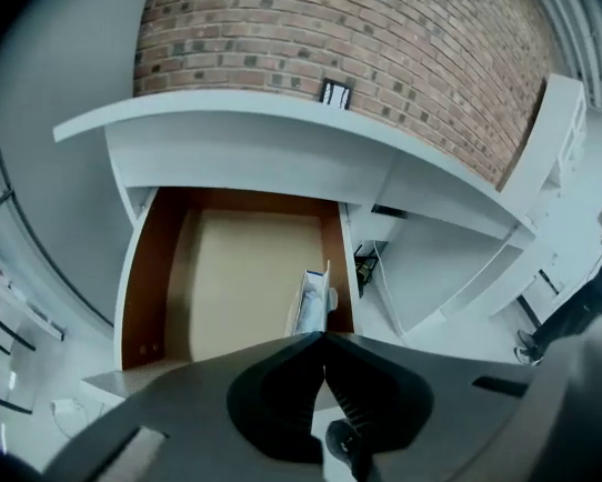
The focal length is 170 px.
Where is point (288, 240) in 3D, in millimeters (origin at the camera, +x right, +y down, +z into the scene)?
(-24, -1, 320)

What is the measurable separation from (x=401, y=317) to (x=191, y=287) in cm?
80.0

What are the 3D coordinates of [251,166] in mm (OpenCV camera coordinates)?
(-50, -75, 161)

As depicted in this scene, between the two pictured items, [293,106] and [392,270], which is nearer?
[293,106]

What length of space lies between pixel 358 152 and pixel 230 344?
316 mm

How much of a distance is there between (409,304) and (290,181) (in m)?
0.72

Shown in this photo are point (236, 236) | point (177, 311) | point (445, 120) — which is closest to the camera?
point (177, 311)

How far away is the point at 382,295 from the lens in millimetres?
803

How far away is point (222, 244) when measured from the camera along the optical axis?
11.94 inches

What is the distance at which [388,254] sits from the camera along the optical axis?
767 millimetres

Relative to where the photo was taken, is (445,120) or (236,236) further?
(445,120)

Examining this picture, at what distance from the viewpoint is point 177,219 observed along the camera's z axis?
0.28 m

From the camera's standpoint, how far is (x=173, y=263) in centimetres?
26.5

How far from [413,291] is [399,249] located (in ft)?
0.66

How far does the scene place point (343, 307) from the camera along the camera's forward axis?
0.702 feet

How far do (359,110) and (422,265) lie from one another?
0.67m

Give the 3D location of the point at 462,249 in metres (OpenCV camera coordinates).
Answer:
(0.494, 0.020, 0.383)

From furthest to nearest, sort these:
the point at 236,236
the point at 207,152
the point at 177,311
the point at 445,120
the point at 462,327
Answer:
the point at 462,327, the point at 445,120, the point at 236,236, the point at 177,311, the point at 207,152

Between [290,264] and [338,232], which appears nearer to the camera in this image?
[338,232]

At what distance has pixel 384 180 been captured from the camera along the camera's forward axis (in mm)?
182

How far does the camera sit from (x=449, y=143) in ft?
2.02

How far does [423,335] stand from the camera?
0.67 m

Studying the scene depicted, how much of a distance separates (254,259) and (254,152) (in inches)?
7.70
